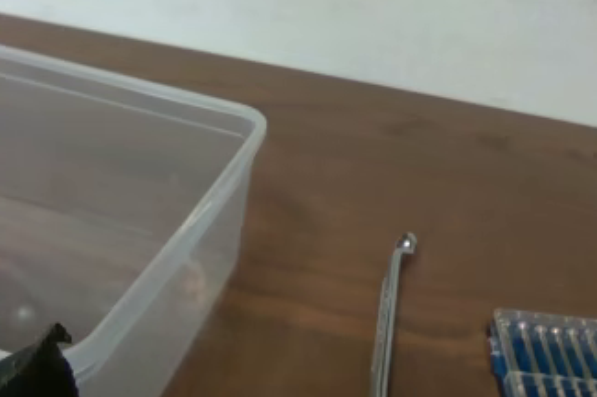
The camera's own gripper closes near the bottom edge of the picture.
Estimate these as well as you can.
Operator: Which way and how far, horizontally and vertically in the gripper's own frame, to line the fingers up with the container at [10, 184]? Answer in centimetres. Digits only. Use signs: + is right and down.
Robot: (-22.2, 9.4)
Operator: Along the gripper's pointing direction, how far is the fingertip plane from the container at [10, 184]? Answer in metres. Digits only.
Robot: 0.270
